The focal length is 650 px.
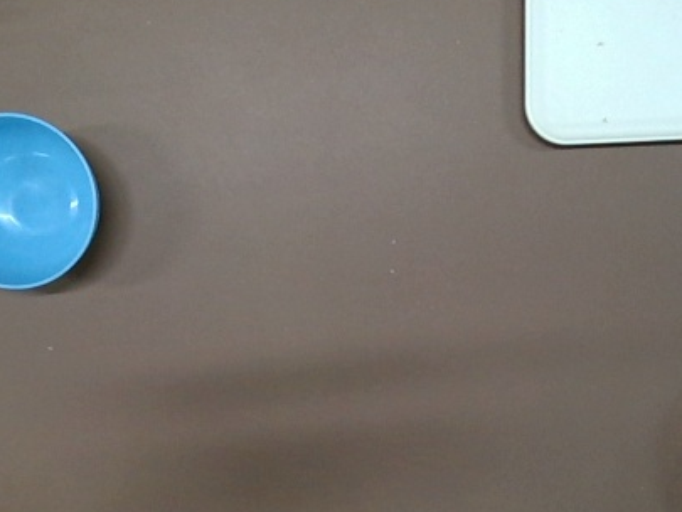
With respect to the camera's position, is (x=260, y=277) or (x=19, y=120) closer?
(x=19, y=120)

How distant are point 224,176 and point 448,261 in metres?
0.200

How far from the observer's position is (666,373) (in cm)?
57.1

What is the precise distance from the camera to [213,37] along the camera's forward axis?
0.536 metres

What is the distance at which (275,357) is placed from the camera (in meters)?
0.551

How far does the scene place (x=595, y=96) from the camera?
55.4cm

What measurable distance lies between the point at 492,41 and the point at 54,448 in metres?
0.505

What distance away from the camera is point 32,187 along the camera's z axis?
0.522 meters

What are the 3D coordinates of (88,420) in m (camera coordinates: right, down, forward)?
(-0.221, 0.143, 0.544)

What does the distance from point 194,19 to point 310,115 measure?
0.122m

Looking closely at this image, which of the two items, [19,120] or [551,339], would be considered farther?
[551,339]

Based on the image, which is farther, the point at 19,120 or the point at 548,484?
the point at 548,484

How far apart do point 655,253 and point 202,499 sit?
439 millimetres

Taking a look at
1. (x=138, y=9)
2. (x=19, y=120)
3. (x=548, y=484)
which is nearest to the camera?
(x=19, y=120)

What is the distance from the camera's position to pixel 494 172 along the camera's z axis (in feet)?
1.819

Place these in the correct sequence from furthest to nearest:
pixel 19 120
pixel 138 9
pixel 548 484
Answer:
pixel 548 484 > pixel 138 9 > pixel 19 120

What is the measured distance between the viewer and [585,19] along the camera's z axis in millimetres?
551

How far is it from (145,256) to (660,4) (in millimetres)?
462

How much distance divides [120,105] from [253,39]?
122 millimetres

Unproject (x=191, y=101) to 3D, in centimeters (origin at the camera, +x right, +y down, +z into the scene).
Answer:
(-12.4, -12.6, 53.7)

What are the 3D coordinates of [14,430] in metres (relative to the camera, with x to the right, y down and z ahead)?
(-0.288, 0.153, 0.541)

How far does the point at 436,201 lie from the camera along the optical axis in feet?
1.813

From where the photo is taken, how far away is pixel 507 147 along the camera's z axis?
1.817 feet
